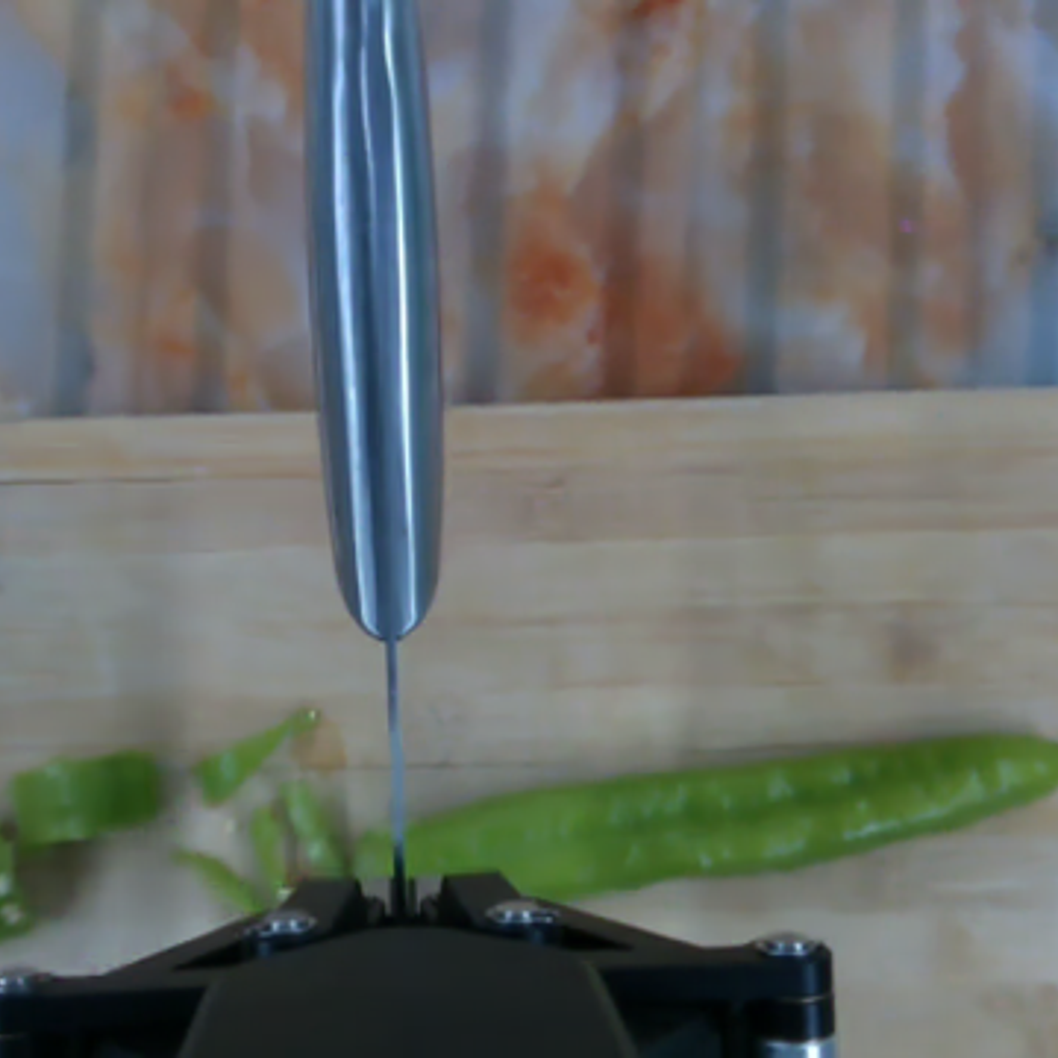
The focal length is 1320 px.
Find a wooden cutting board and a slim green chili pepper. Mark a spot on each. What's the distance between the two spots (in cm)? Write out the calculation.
Wooden cutting board: at (792, 571), depth ≈ 36.2 cm
Slim green chili pepper: at (80, 797), depth ≈ 35.3 cm
Difference across the image ≈ 20.1 cm
Depth difference = 36.2 - 35.3 = 0.9 cm
Straight-line distance = sqrt(difference across the image^2 + depth difference^2) = sqrt(20.1^2 + 0.9^2) = 20.1 cm
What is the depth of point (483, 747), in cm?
36.2
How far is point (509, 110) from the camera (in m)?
0.39
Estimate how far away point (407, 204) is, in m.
0.15
